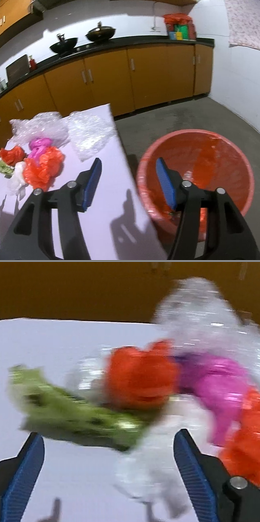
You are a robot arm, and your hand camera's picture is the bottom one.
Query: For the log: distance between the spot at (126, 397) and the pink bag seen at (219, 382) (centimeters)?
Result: 11.2cm
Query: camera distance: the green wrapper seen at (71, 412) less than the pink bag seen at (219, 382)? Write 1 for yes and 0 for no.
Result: 1
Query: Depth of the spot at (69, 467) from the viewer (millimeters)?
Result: 209mm
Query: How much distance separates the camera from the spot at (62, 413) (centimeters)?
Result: 19.9cm
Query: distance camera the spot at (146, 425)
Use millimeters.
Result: 218mm
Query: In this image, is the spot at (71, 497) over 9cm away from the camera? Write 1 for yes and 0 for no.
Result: 1
